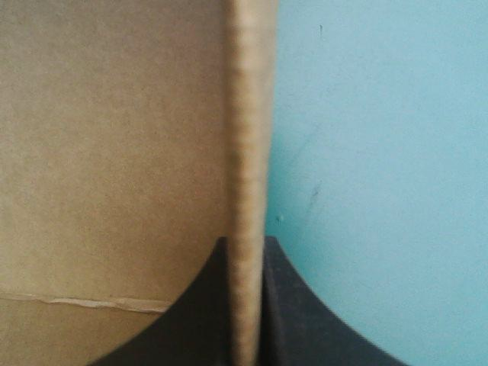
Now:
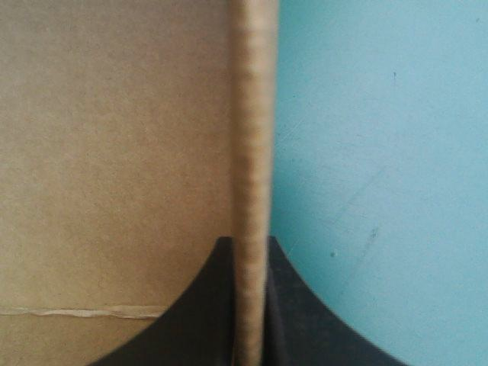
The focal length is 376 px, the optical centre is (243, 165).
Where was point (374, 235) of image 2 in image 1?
[316, 193]
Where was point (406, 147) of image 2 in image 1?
[338, 102]
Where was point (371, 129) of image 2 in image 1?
[303, 87]
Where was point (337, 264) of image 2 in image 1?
[283, 227]
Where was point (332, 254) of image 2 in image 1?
[277, 218]
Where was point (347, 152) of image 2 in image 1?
[282, 113]
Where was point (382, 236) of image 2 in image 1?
[324, 194]
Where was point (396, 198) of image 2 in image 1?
[334, 154]
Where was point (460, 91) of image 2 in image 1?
[386, 38]
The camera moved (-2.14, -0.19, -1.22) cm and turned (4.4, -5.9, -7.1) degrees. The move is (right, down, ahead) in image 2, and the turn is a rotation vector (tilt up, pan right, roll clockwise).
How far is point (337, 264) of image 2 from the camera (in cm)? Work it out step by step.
Same point in image 1: (283, 227)
Lens distortion: small
Without the rotation = (283, 227) rotated by (-4.4, 5.9, 7.1) degrees = (314, 265)
Parallax in x = 314 - 337 = -23 px
Pixels from centre = 314 - 243 = 71 px
Depth = (focal length · move right - pixels from centre · move ahead) / parallax = (376 · (-2.14) - 71 · (-1.22)) / (-23) = (-804.64 - (-86.62)) / (-23) = -718.02 / (-23) = 31.2 cm
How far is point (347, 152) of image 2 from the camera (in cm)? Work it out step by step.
Same point in image 1: (282, 113)
Lens distortion: small
Without the rotation = (282, 113) rotated by (-4.4, 5.9, 7.1) degrees = (326, 149)
Parallax in x = 326 - 347 = -21 px
Pixels from centre = 326 - 243 = 83 px
Depth = (focal length · move right - pixels from centre · move ahead) / parallax = (376 · (-2.14) - 83 · (-1.22)) / (-21) = (-804.64 - (-101.26)) / (-21) = -703.38 / (-21) = 33.5 cm
